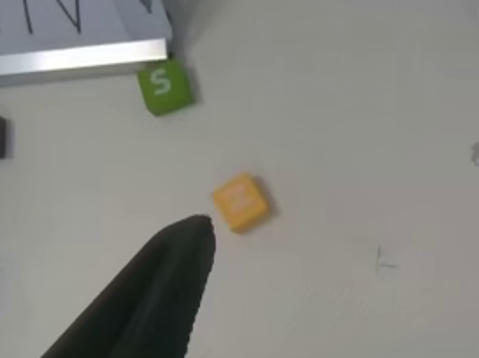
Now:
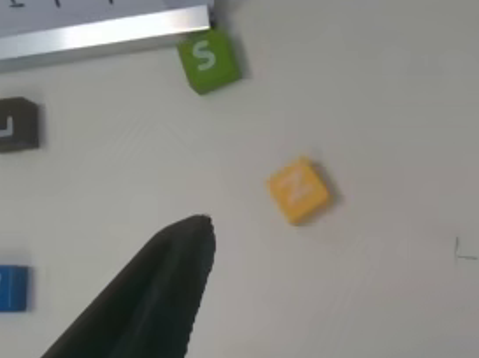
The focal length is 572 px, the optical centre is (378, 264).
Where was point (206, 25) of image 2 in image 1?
[163, 55]
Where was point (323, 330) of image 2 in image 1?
[257, 328]
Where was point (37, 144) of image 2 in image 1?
[3, 155]
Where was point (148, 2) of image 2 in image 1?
[112, 34]
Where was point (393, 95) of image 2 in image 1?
[328, 123]
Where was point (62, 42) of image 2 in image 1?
[35, 65]
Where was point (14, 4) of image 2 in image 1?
out of view
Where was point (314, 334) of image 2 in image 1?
[249, 331]
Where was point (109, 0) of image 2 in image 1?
[77, 30]
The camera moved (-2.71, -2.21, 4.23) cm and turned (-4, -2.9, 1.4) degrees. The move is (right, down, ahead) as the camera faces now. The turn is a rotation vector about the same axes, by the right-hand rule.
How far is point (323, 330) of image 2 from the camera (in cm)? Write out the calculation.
Match in image 1: (257, 328)
Lens distortion: small
Without the rotation = (257, 328) rotated by (4, 2.9, -1.4) degrees = (289, 290)
Shift in y = 290 − 330 = -40 px
Pixels from centre = 290 − 264 = 26 px
Depth = (focal length × move down − pixels from centre × move ahead) / shift = (572 × (-2.21) − 26 × 4.23) / (-40) = (-1264.12 − 109.98) / (-40) = -1374.1 / (-40) = 34.4 cm
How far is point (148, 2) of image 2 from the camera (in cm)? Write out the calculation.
Match in image 1: (112, 34)
Lens distortion: small
Without the rotation = (112, 34) rotated by (4, 2.9, -1.4) degrees = (133, -2)
Shift in x = 133 − 148 = -15 px
Pixels from centre = 133 − 378 = -245 px
Depth = (focal length × move right − pixels from centre × move ahead) / shift = (572 × (-2.71) − (-245) × 4.23) / (-15) = (-1550.12 − (-1036.35)) / (-15) = -513.77 / (-15) = 34.3 cm
